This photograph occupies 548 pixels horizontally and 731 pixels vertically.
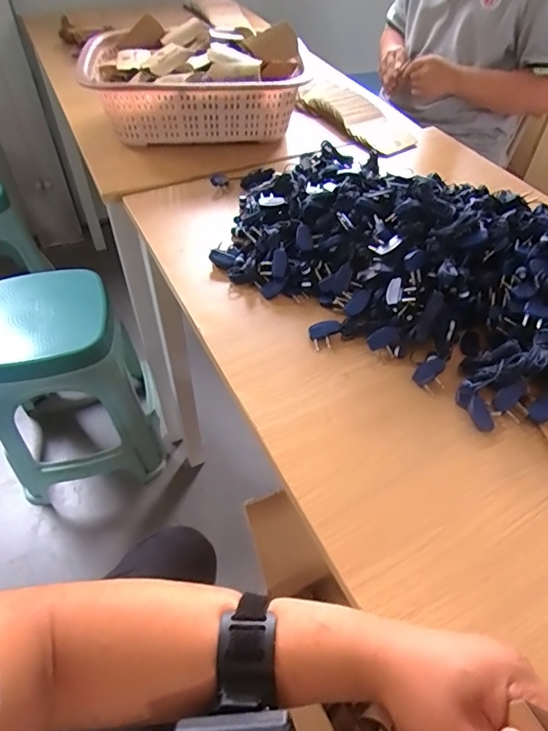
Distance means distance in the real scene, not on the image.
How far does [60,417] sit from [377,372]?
51.90 inches

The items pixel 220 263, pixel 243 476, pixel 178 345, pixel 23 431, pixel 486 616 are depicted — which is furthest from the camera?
pixel 23 431

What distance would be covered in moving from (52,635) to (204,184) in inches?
26.35

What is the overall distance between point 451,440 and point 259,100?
2.132 ft

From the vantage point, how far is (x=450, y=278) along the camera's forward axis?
51.5 cm

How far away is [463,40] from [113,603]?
1.35m

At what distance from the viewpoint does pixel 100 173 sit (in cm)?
89.1

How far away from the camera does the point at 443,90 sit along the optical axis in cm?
113.6

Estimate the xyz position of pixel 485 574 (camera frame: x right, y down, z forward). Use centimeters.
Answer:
(16.9, 16.6, 37.8)

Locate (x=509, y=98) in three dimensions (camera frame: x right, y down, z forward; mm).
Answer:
(561, -637, 1131)

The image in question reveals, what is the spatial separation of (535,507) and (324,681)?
24.7 cm

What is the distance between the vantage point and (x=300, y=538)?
0.68 metres

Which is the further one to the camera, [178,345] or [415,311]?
[178,345]

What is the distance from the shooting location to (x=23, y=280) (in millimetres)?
1183

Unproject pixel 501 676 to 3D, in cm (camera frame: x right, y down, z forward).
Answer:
(12.7, 17.4, 26.5)

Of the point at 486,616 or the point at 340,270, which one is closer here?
the point at 486,616

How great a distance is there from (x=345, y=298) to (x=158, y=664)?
40.7 centimetres

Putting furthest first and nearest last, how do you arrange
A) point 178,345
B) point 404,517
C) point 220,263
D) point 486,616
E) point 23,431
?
point 23,431 → point 178,345 → point 220,263 → point 404,517 → point 486,616

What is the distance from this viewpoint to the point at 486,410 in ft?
1.54

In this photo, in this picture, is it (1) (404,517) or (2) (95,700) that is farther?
(1) (404,517)

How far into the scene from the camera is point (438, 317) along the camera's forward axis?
1.702ft

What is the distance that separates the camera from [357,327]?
1.783ft

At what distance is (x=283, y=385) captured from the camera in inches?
19.70
